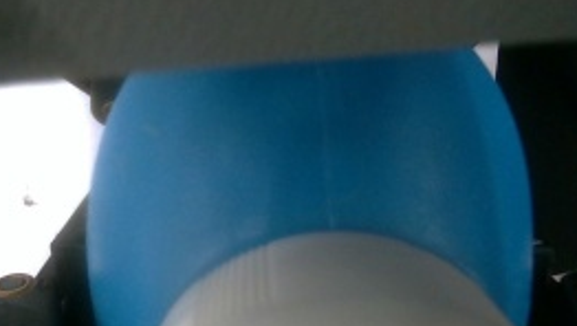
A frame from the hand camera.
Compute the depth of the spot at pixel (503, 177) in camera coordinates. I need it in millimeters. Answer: 89 mm
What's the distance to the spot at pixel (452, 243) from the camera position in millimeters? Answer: 80 mm
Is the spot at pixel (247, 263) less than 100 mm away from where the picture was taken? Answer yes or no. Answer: yes
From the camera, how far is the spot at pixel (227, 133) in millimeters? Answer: 77 mm
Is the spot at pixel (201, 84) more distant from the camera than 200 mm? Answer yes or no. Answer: no
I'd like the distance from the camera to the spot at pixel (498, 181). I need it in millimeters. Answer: 87 mm
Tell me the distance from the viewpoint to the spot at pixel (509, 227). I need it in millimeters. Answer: 89 mm
